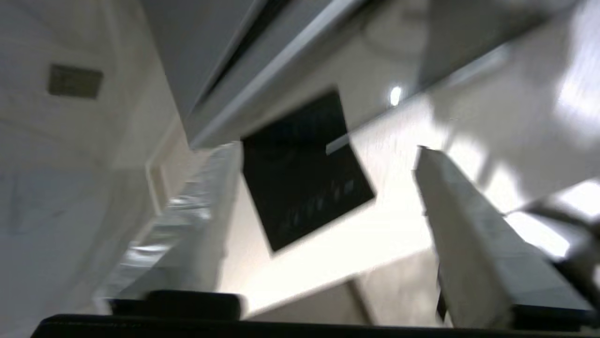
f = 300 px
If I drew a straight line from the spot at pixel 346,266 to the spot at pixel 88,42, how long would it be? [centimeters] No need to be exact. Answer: 67 cm
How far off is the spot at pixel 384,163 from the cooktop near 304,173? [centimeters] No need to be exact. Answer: 17 cm
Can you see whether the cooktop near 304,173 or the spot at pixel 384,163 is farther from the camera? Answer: the cooktop near 304,173
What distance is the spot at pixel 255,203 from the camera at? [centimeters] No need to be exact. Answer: 72 cm
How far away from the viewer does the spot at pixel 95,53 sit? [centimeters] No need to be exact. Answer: 63 cm
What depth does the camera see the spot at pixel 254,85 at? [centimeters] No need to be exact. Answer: 26 cm
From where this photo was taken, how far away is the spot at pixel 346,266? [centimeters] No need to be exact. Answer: 55 cm
